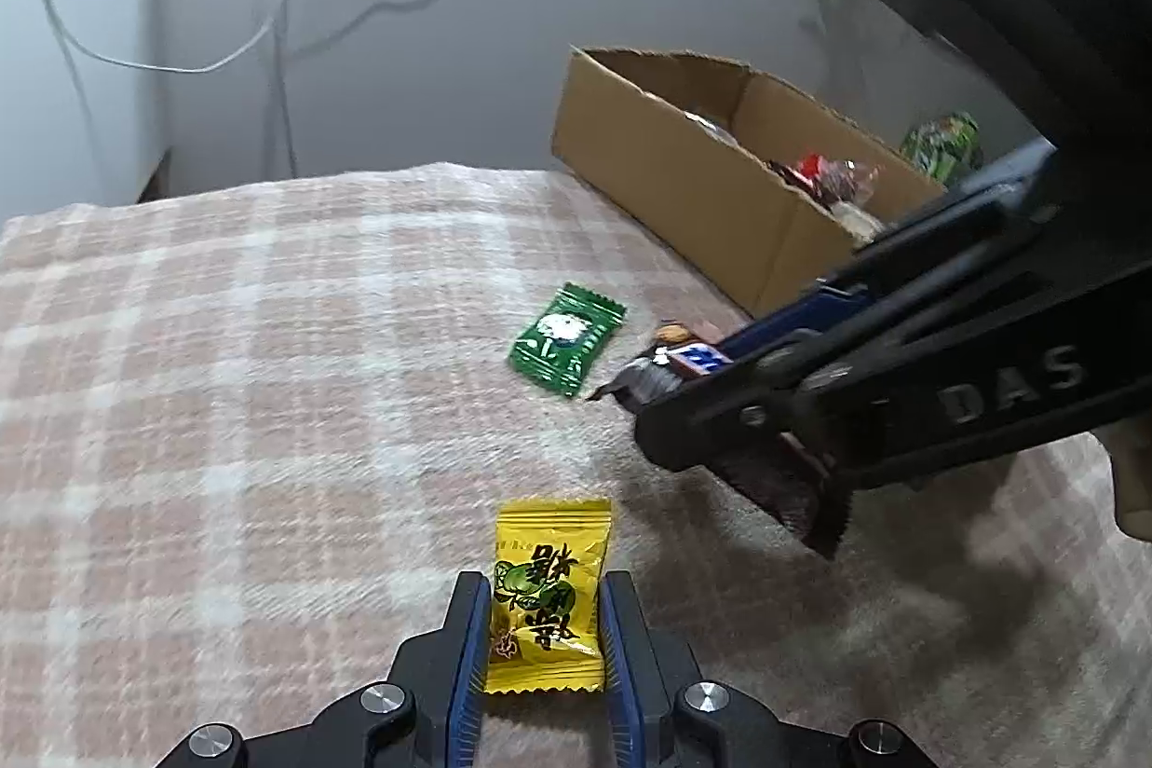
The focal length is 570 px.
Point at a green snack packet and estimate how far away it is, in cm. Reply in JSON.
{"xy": [562, 341], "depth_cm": 18.6}
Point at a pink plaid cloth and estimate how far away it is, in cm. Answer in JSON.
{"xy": [210, 446], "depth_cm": 14.3}
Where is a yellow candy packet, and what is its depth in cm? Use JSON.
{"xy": [552, 543], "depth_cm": 12.8}
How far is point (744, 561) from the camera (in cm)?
15.4
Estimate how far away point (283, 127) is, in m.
0.539
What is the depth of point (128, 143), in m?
0.375
